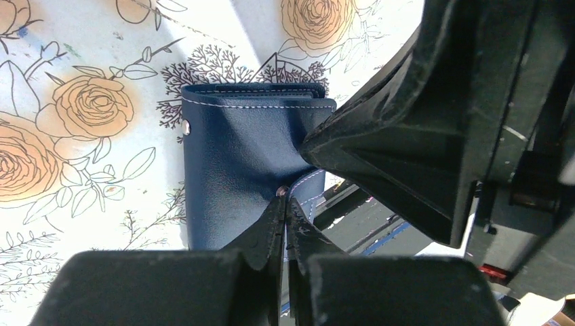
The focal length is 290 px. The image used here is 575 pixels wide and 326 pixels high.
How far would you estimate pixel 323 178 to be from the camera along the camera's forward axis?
0.560 feet

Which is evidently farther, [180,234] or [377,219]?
[377,219]

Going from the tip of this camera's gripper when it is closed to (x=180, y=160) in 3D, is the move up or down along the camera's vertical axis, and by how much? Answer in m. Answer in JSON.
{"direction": "up", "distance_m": 0.021}

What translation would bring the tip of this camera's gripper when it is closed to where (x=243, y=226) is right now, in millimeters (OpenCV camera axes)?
(-22, 14, 9)

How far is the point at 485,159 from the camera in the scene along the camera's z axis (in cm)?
6.0

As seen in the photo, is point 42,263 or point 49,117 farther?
point 42,263

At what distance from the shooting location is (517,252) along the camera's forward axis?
0.069m

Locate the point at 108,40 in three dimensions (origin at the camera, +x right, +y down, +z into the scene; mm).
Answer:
(-67, -47, 107)

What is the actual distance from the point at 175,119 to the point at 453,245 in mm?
124

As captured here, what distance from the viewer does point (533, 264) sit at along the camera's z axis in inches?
2.60

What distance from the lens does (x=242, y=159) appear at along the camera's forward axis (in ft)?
0.460

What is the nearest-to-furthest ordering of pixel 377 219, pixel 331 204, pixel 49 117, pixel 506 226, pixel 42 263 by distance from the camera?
pixel 506 226, pixel 49 117, pixel 42 263, pixel 331 204, pixel 377 219

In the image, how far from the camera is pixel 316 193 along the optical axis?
0.564ft

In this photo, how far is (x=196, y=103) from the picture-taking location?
121 mm

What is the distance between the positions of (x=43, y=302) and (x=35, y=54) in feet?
0.352

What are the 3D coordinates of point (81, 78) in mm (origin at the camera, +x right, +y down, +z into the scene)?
(-79, -33, 109)

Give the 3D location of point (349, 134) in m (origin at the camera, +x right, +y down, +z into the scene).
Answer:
(0.021, -0.011, 0.100)

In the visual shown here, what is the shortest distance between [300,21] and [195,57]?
5.0 cm

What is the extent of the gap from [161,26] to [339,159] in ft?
0.294

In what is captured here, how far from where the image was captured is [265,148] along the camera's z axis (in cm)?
14.3

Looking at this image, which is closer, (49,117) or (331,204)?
(49,117)

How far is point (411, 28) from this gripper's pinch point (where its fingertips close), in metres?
0.119

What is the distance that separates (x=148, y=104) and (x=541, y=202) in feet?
0.441

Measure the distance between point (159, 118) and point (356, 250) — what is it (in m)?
0.195

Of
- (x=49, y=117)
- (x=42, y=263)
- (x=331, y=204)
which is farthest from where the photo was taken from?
(x=331, y=204)

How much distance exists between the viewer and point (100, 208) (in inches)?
5.44

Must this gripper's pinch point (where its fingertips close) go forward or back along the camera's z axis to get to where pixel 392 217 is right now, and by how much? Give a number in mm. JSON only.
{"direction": "forward", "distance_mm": 102}
